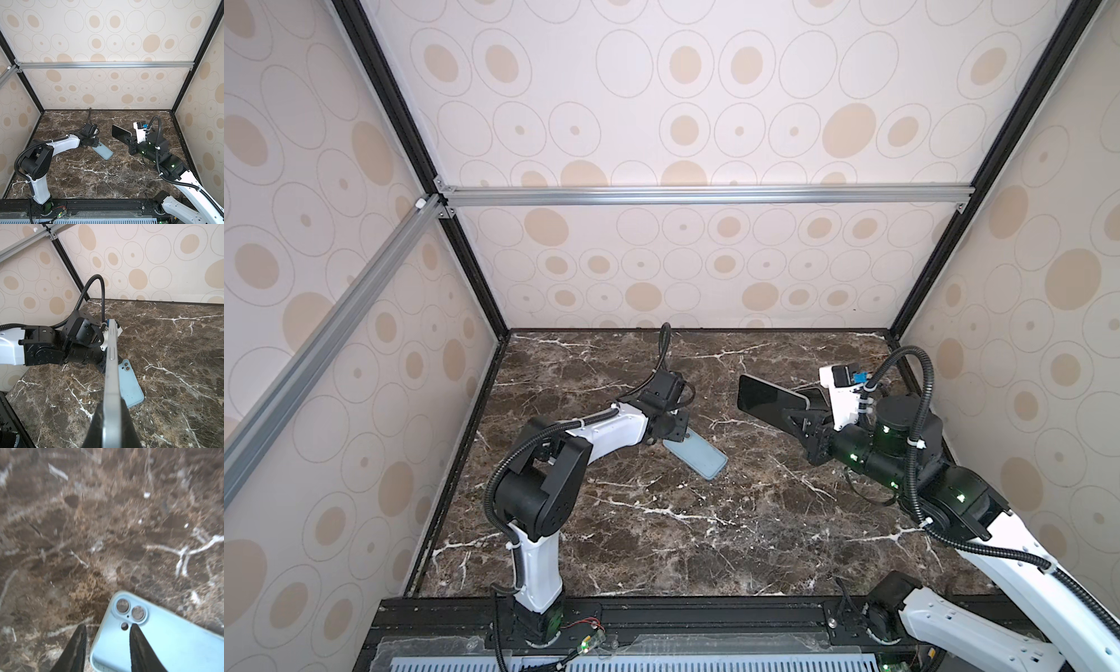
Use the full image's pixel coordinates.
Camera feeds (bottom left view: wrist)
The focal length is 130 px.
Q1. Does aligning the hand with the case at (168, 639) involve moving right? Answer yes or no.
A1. Yes

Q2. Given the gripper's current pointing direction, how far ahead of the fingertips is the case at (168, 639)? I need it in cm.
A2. Along the tool axis, the case at (168, 639) sits beyond the tool tip by 2.1 centimetres.

